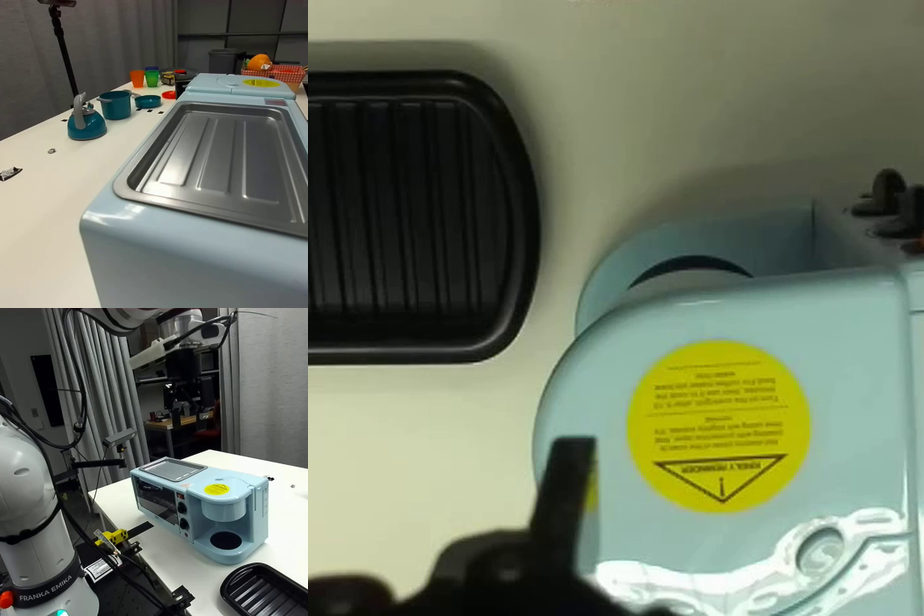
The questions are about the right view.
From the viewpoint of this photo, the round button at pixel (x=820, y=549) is 35 centimetres away.
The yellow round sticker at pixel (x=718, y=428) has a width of 7 centimetres.
